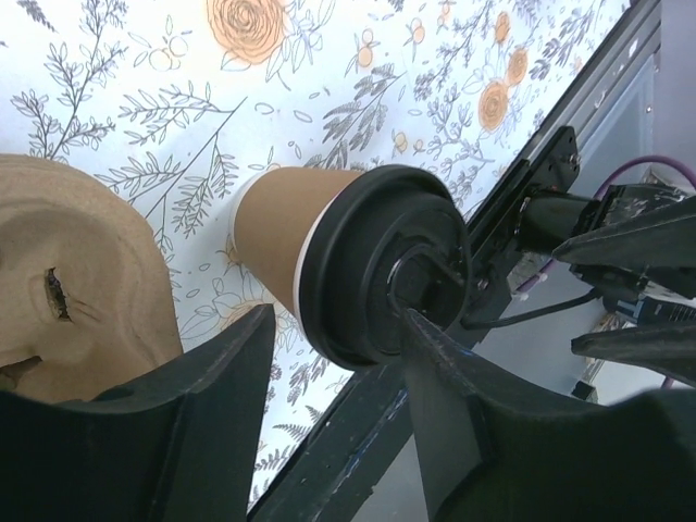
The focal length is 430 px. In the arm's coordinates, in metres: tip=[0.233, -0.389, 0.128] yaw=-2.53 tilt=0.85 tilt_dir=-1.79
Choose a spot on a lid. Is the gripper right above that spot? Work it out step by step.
Lid: at (380, 265)
Going straight down, the gripper lands at: (321, 308)
Error right in the image ~ 0.018 m
Error up in the image ~ 0.015 m
Image right, in the arm's axes = (cos(yaw), sin(yaw)) = (cos(-2.53), sin(-2.53)) = (-0.819, -0.574)
Image up, in the arm's axes = (-sin(yaw), cos(yaw)) = (0.574, -0.819)
Move = error right * image right + error up * image up = 0.018 * (-0.819, -0.574) + 0.015 * (0.574, -0.819) = (-0.006, -0.023) m
Target = tip + move = (0.233, -0.389) + (-0.006, -0.023) = (0.227, -0.412) m
Length of the move = sqrt((-0.006)**2 + (-0.023)**2) = 0.024 m
Lined up (within 0.02 m)? 0.024 >= 0.02, so no
